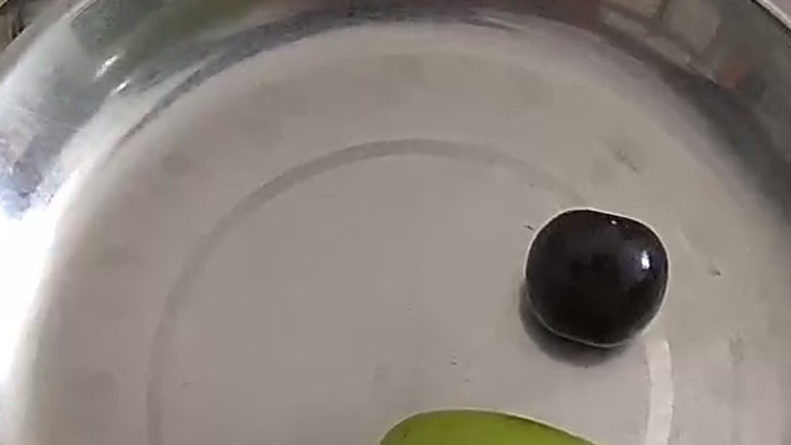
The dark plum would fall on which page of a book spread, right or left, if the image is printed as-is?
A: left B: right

B

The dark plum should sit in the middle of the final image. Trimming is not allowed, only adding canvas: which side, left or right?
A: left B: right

B

